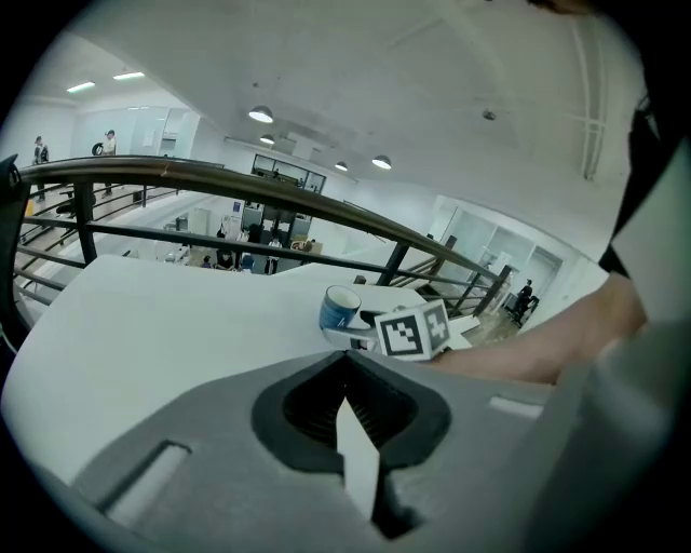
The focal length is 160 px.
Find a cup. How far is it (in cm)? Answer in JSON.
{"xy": [341, 302], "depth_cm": 34.3}
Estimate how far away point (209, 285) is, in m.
0.334
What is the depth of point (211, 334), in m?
0.242
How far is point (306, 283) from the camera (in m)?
0.515
